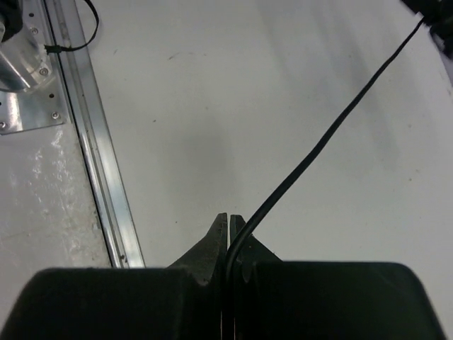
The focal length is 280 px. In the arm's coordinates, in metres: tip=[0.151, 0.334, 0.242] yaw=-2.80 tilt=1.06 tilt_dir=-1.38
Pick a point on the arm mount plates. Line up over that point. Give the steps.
Arm mount plates: pixel (34, 110)
Spot straight below the gripper: (178, 224)
Gap right in the picture ~ -0.190 m
Gap up in the picture ~ 0.143 m
Picture right, in the arm's axes = (cos(yaw), sin(yaw)) = (cos(-2.80), sin(-2.80)) = (-0.942, -0.335)
Picture up, in the arm's axes = (-sin(yaw), cos(yaw)) = (0.335, -0.942)
Move = gap right * picture right + gap up * picture up = -0.190 * (-0.942, -0.335) + 0.143 * (0.335, -0.942) = (0.227, -0.071) m
New position = tip + move = (0.151, 0.334) + (0.227, -0.071) = (0.378, 0.263) m
Length of the move = sqrt(0.227**2 + (-0.071)**2) = 0.238 m
Lined up already (within 0.02 m)? 0.238 >= 0.02, so no
